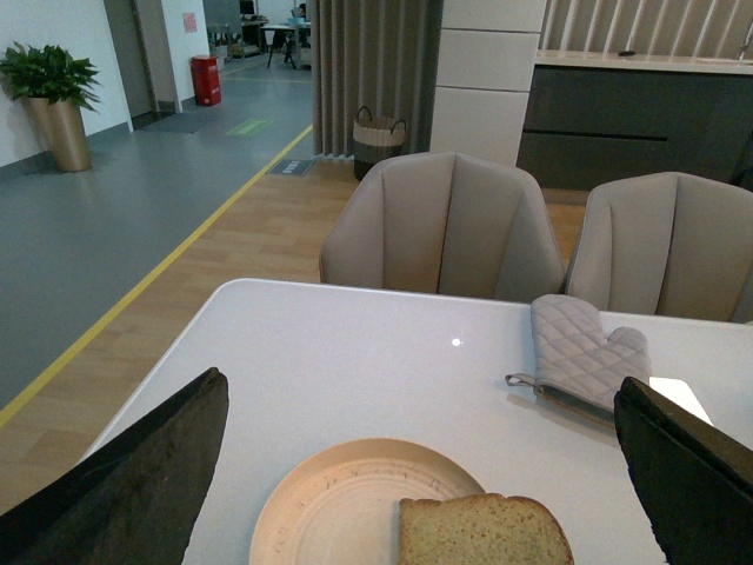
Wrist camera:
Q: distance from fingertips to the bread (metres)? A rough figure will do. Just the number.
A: 0.36
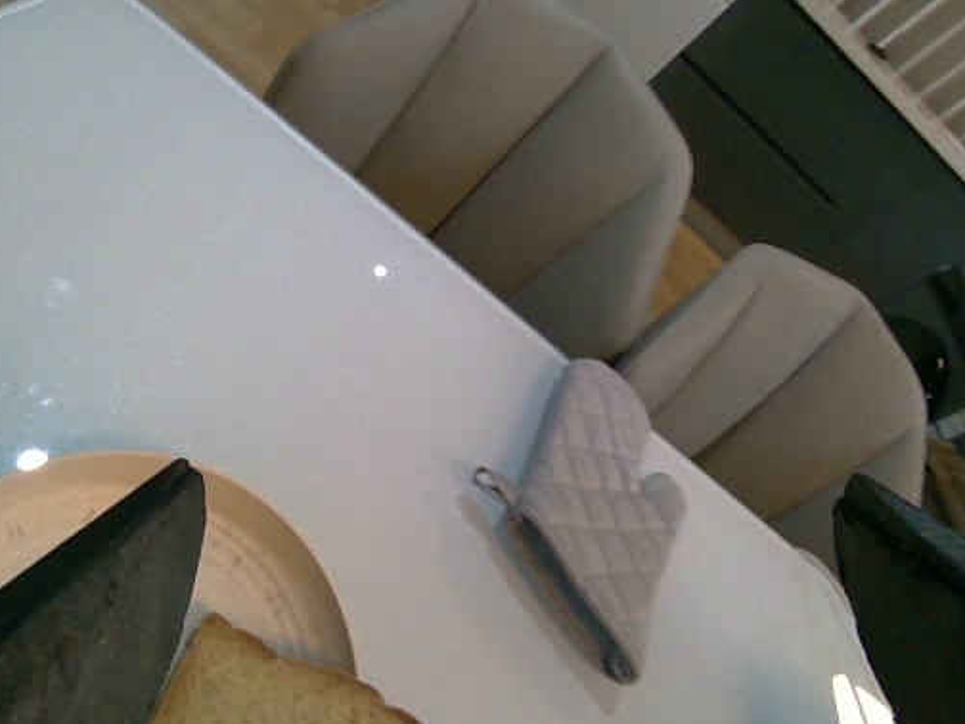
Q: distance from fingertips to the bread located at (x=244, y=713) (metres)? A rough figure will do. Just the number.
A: 0.31
